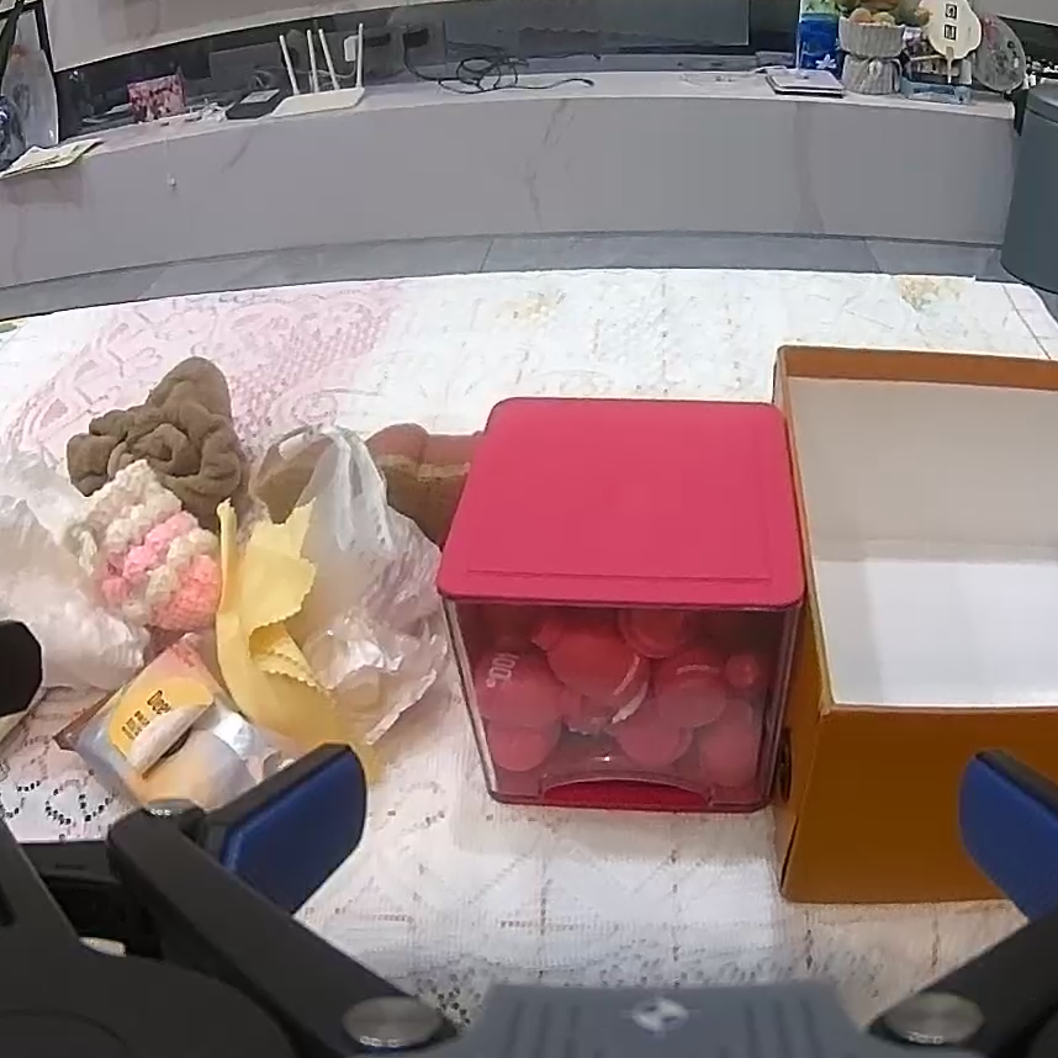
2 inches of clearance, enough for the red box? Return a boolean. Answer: False
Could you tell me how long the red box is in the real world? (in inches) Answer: Best guess, 6 inches.
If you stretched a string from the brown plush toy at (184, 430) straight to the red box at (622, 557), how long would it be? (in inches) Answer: Somewhere around 12 inches.
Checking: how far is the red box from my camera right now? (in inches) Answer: Depth: 12 inches.
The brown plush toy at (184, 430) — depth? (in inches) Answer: Approximately 18 inches.
